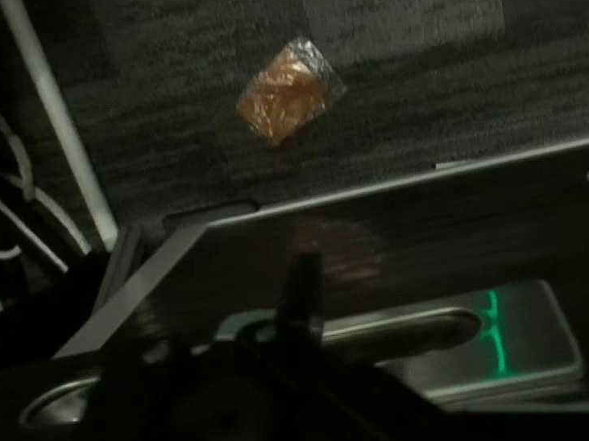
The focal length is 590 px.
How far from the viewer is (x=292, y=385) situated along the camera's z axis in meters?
0.095

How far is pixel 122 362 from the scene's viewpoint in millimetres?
107

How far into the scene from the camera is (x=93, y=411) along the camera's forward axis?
95 millimetres

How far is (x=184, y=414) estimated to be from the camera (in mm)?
104

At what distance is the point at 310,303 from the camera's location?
12.8cm

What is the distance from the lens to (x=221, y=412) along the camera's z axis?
113 millimetres

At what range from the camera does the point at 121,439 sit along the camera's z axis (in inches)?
3.44
